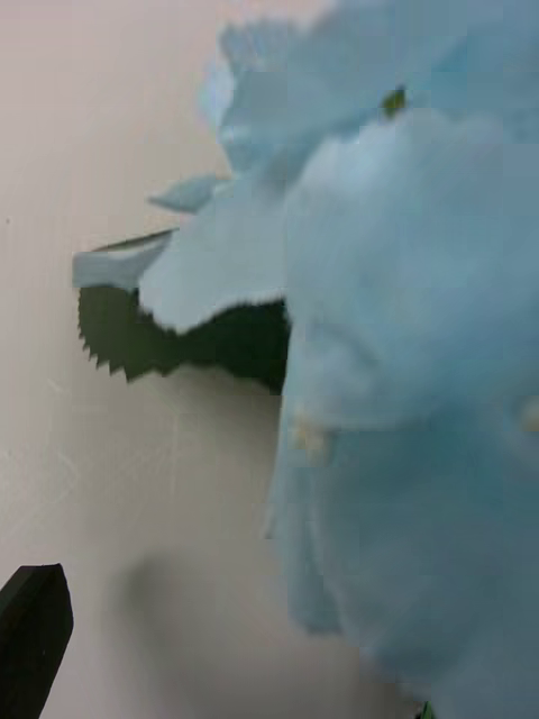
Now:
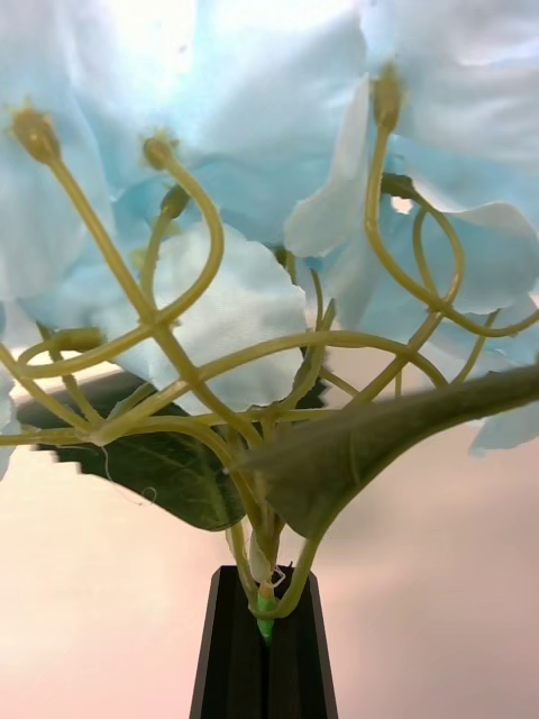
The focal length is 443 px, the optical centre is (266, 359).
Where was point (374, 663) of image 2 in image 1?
out of view
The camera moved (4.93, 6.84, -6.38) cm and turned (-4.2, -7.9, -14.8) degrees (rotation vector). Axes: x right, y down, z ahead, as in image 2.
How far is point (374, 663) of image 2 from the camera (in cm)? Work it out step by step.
Match in image 1: out of view, so can't triangulate
Depth ≈ 17.0 cm
